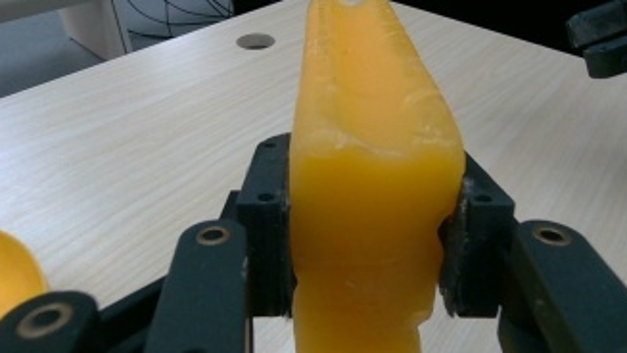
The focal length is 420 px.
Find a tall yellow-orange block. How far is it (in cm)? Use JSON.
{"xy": [376, 158], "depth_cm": 7.0}
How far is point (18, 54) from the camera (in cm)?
176.3
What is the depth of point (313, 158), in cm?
7.1
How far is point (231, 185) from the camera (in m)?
0.324
